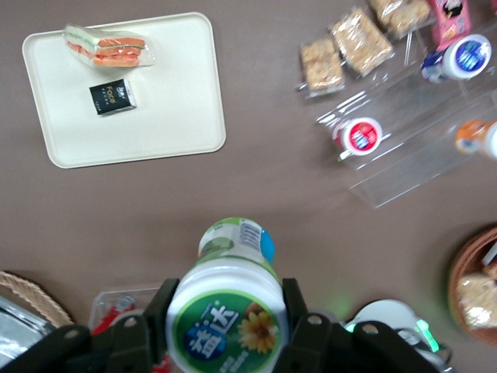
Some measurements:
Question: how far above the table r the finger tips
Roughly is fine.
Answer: 485 millimetres

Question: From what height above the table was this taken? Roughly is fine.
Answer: 625 millimetres

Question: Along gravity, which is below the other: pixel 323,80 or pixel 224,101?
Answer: pixel 224,101

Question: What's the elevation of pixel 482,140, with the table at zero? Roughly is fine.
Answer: 213 millimetres

